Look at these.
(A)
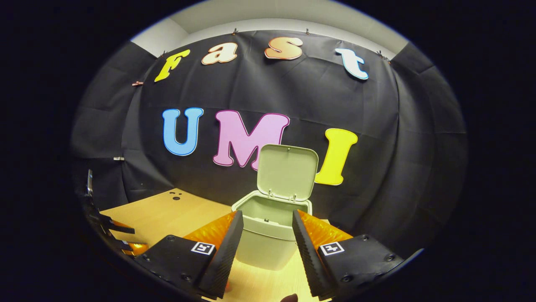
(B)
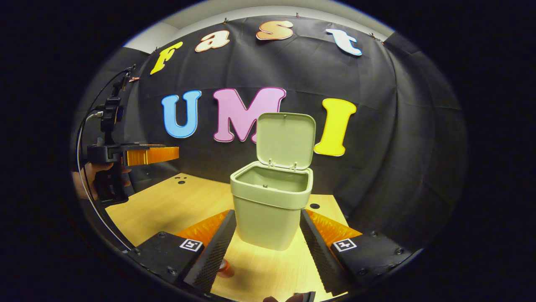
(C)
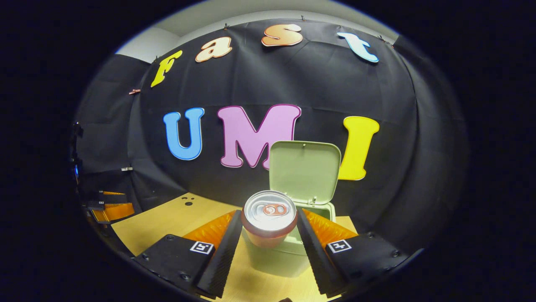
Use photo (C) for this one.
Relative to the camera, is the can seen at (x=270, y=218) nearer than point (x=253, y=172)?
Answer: Yes.
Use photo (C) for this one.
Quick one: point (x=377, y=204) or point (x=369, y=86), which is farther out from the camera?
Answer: Farther: point (x=377, y=204)
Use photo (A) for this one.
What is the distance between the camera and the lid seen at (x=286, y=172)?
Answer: Depth: 0.439m.
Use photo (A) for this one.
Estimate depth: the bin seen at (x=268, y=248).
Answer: Around 0.261m.
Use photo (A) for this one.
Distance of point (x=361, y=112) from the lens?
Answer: Point (x=361, y=112) sits about 0.500m away.
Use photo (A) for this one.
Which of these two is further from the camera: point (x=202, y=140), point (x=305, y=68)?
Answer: Point (x=202, y=140) is the farther one.
